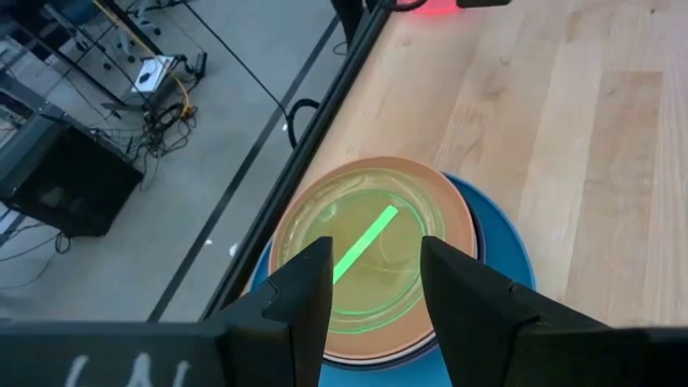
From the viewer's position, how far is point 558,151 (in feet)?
1.105

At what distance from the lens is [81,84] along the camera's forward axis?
9.561 ft

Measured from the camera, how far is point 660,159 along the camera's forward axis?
0.297 m

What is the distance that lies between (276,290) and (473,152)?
0.345 m

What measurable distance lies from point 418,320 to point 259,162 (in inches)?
66.04

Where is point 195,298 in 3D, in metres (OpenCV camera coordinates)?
(-0.673, 0.449, 1.538)

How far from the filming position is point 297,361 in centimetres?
6.2

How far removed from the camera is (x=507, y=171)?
346 millimetres

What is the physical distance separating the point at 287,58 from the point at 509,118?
6.957 feet

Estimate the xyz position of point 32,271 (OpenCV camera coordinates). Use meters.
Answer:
(-1.944, 0.459, 2.132)

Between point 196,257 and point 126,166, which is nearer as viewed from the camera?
point 196,257

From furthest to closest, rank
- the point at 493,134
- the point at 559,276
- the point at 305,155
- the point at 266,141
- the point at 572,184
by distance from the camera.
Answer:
1. the point at 266,141
2. the point at 305,155
3. the point at 493,134
4. the point at 572,184
5. the point at 559,276

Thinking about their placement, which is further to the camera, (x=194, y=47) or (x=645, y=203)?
(x=194, y=47)

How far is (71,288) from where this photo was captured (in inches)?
75.12

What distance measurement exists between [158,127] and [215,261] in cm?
130.8

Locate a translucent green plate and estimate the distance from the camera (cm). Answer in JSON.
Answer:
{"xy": [366, 258], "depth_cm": 31.4}

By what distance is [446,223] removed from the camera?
0.957 ft

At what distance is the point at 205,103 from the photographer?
7.765 ft
